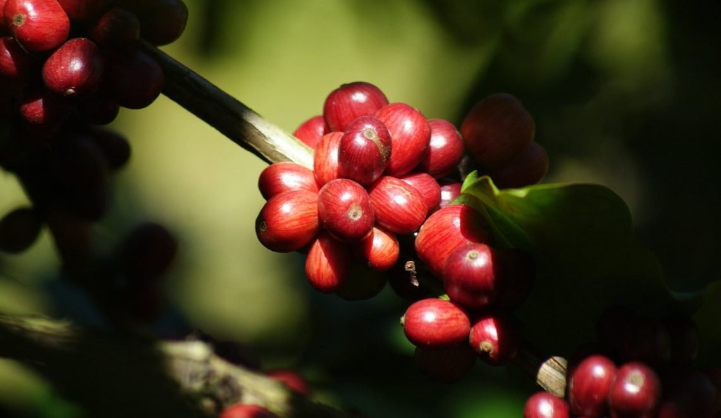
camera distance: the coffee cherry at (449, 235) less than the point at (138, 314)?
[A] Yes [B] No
A
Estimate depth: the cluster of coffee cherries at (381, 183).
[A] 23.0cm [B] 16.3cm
A
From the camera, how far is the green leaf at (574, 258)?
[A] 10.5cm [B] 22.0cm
B
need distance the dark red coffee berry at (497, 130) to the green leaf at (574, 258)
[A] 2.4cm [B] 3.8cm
B
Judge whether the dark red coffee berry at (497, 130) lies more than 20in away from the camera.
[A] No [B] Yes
A
